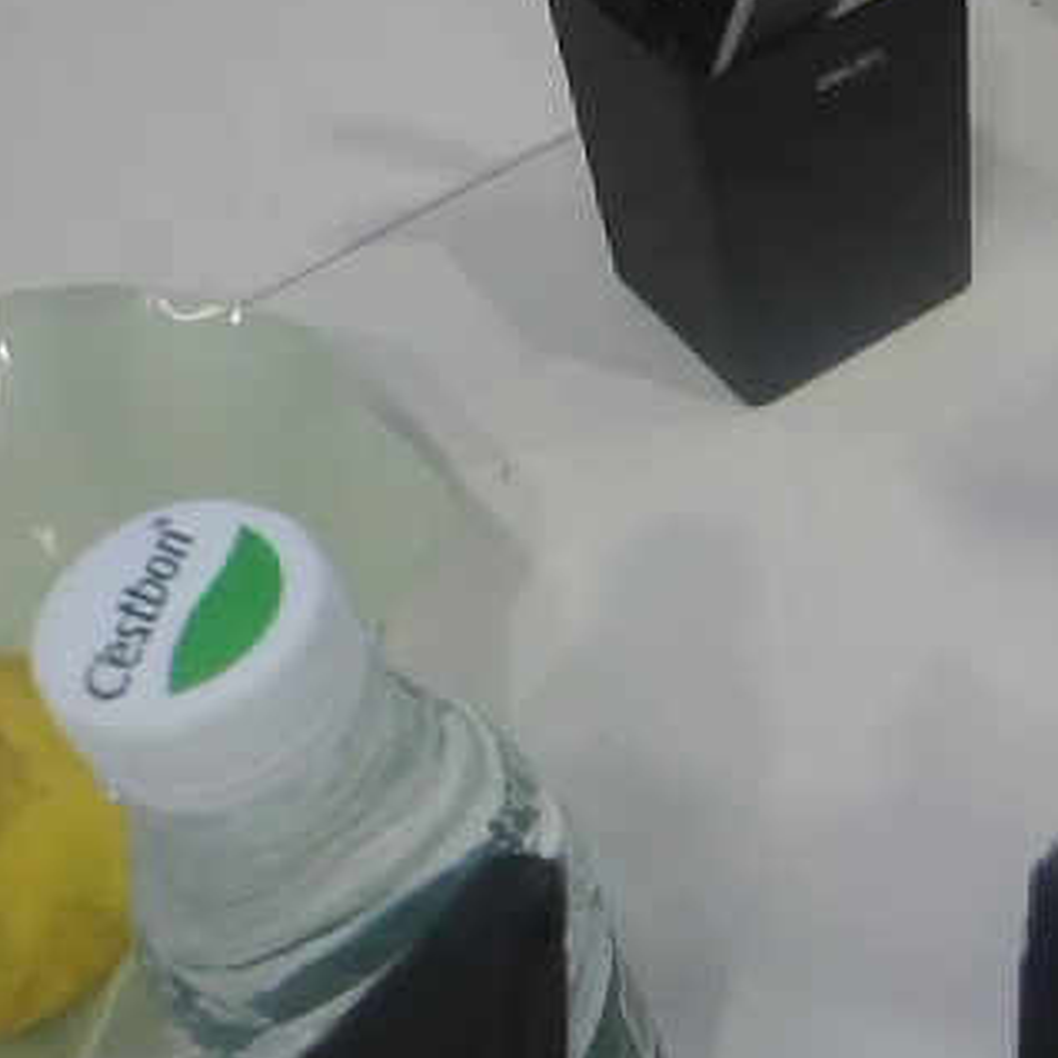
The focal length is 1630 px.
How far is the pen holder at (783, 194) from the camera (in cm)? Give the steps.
Actual size: about 9.9 cm
Edges: (591, 161), (965, 69)
Apparent size = sqrt((965 - 591)^2 + (161 - 69)^2) = 385 px
Distance = focal length * actual size / apparent size = 1630 * 9.9 / 385 = 41.9 cm
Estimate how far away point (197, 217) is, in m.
0.507
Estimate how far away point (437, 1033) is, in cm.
9.1
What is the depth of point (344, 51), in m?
0.554
